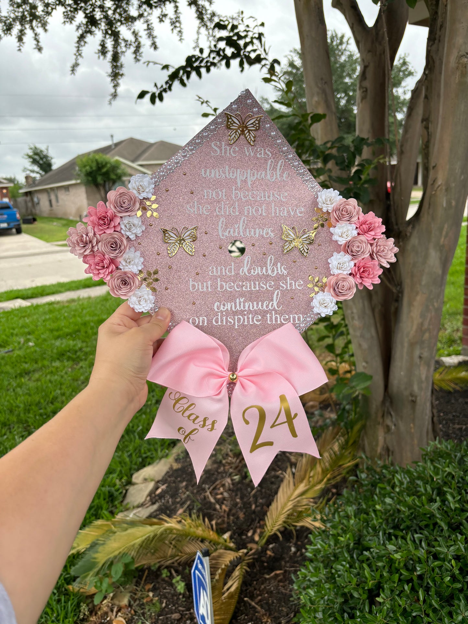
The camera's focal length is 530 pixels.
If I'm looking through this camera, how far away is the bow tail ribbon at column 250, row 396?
62.8 cm.
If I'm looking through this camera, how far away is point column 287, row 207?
62.8 cm.
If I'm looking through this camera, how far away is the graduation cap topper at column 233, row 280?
63.2 cm.
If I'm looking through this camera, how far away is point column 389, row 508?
80.7 cm.
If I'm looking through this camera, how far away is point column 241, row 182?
62.4 cm.
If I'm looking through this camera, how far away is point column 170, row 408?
64.1 cm.
